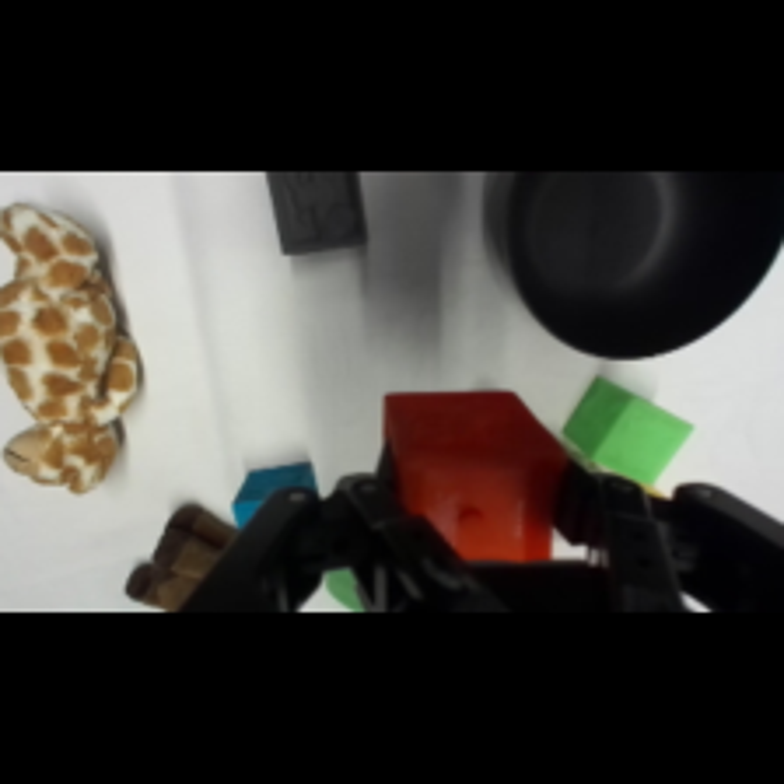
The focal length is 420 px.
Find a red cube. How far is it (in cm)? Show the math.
Pixel: (474, 474)
Opposite edges: (397, 477), (558, 477)
Apparent size = 558 - 397 = 161 px
Actual size ≈ 4.9 cm
Distance = focal length × actual size / apparent size = 420 × 4.9 / 161 = 12.8 cm
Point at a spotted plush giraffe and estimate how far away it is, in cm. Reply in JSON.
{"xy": [61, 341], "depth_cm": 26.3}
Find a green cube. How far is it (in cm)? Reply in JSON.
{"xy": [628, 428], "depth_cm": 31.0}
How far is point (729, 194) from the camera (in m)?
0.280
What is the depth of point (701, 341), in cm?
34.4
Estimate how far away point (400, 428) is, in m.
0.144
